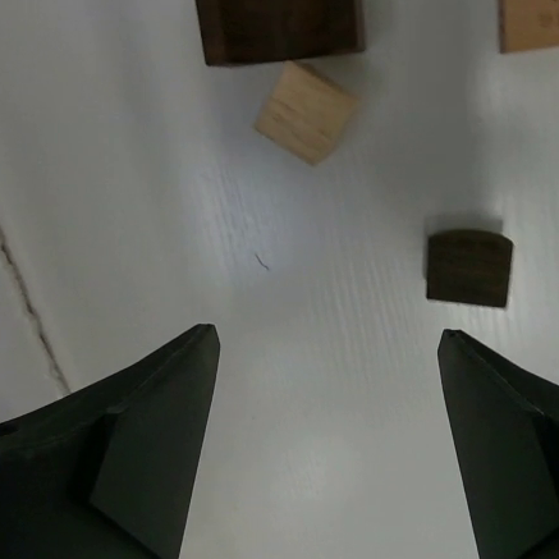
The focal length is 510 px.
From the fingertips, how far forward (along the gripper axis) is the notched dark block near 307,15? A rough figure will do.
Something like 12 cm.
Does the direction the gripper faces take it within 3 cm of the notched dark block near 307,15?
Nope.
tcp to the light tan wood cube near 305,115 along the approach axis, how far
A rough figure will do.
9 cm along the approach axis.
